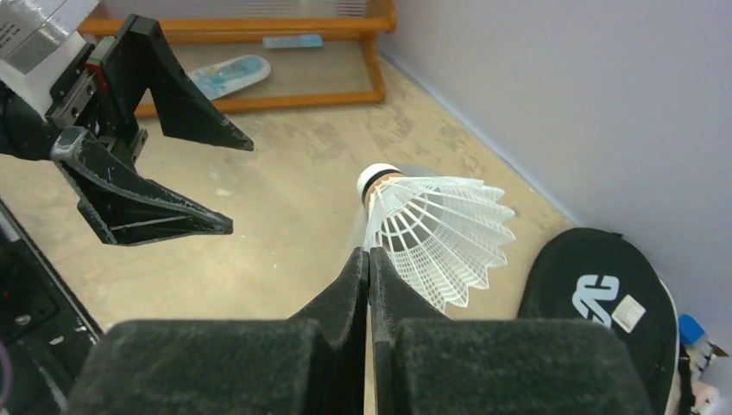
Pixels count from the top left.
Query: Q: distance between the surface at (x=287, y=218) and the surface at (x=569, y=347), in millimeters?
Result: 615 mm
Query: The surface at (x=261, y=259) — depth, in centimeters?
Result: 59.1 cm
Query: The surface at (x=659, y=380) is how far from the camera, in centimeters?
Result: 57.9 cm
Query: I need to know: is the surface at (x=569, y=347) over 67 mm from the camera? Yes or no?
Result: No
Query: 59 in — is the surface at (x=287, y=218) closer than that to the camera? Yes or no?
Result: Yes
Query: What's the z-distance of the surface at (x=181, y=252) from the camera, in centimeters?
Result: 57.4 cm
